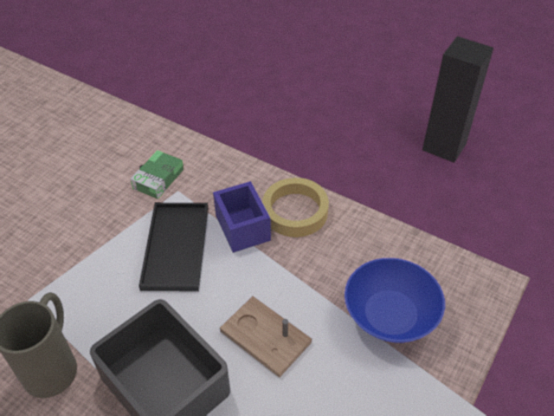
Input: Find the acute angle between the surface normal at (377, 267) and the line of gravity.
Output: 62°
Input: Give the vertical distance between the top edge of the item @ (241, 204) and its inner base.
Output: 1.8 inches
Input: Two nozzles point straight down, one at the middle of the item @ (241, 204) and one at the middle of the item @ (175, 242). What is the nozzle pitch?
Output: 4.1 inches
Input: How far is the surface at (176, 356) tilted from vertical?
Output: 90°
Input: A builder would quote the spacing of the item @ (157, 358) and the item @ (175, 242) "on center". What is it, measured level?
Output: 8.5 inches
